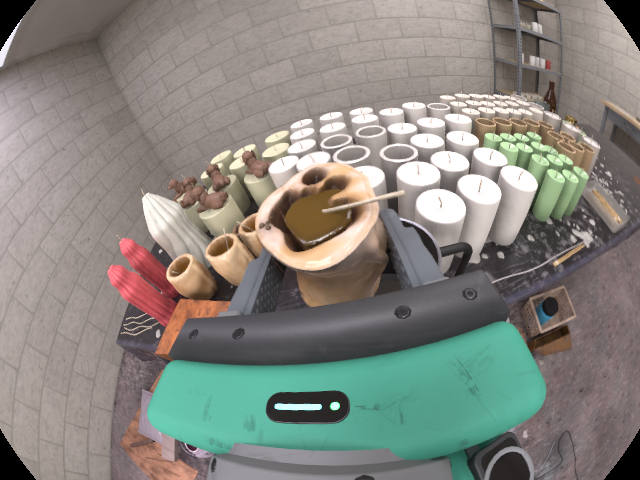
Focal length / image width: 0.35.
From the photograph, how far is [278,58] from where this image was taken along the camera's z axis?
1.61 meters

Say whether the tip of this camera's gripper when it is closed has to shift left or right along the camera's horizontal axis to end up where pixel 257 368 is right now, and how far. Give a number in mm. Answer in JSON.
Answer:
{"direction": "left", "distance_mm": 25}

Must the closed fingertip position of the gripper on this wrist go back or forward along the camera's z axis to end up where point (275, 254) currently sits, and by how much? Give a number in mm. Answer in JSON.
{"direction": "back", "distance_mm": 57}

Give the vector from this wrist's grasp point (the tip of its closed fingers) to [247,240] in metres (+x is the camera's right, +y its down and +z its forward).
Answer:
(-0.130, 0.005, 0.213)

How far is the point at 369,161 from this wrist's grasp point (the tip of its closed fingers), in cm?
24.3

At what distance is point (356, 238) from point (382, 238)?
0.04 m

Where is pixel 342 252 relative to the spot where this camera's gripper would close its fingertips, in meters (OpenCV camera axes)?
(0.001, 0.009, -0.066)

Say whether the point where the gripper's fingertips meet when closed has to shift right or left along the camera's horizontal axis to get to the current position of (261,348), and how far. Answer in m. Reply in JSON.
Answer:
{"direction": "left", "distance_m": 0.025}

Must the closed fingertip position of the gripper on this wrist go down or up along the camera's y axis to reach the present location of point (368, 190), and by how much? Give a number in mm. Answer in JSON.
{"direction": "up", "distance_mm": 21}

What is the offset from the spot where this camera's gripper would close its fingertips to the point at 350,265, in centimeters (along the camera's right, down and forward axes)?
(0.5, 1.5, -5.9)

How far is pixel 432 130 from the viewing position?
0.38 meters

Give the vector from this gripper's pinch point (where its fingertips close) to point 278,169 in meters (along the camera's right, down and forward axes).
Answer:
(-0.087, -0.130, 0.255)

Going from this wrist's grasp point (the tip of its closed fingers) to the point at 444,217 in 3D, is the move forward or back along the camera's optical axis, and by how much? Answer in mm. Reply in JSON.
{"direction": "forward", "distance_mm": 73}

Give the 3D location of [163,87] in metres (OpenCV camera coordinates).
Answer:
(-1.694, -1.650, 1.602)

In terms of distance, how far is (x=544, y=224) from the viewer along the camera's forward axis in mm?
277

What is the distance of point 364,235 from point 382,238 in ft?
0.12

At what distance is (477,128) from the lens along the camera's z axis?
0.37 m

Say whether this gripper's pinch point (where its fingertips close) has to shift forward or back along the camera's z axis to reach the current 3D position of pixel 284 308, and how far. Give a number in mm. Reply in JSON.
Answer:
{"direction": "forward", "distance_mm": 182}

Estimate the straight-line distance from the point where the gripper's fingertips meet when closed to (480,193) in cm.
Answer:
22.6

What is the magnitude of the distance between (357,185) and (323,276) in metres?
0.05
